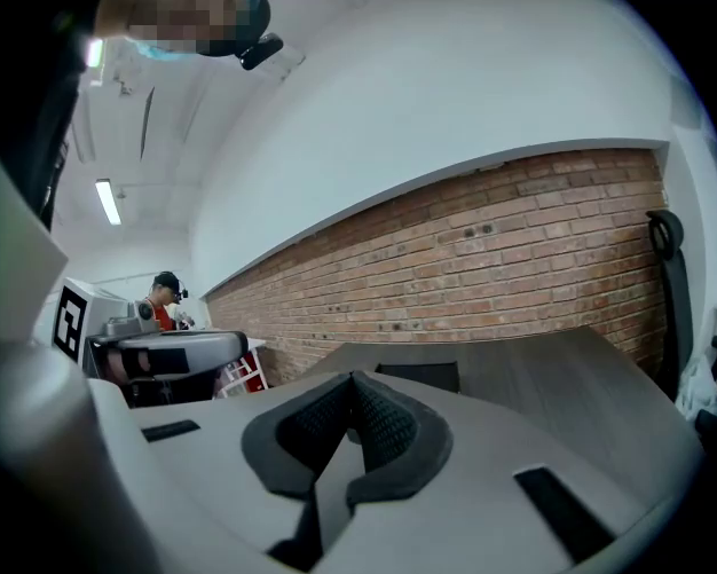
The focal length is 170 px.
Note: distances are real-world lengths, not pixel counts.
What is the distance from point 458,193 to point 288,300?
4.080ft

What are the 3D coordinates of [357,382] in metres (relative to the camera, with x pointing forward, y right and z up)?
(0.096, 0.000, -0.057)

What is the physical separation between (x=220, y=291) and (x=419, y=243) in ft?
9.139

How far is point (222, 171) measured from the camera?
4.528 feet

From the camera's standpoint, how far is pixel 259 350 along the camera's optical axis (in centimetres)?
173.7

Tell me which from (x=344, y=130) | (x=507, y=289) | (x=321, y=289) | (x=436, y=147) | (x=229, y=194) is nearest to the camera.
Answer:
(x=436, y=147)

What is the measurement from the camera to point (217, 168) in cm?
148.5

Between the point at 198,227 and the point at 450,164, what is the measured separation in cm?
345.2

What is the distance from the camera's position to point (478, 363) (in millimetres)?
496

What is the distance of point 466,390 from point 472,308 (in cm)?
34.0

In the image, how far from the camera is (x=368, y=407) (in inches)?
3.34

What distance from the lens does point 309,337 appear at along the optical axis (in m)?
1.188

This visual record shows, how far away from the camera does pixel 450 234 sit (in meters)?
0.630

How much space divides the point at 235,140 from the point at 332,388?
2.236m

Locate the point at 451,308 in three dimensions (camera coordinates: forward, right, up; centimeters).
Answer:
(67.5, 39.2, -9.2)

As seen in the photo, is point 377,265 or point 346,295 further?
point 346,295

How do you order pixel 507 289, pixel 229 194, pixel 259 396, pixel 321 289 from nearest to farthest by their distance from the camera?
pixel 259 396, pixel 507 289, pixel 321 289, pixel 229 194

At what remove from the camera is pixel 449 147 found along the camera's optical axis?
451 millimetres

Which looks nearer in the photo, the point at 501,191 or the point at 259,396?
the point at 259,396

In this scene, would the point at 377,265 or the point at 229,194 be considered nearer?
the point at 377,265

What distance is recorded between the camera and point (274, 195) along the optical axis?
37.08 inches

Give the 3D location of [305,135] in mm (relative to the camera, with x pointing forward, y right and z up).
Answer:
(745, -290, 834)

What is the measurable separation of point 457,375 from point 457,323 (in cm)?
33.7
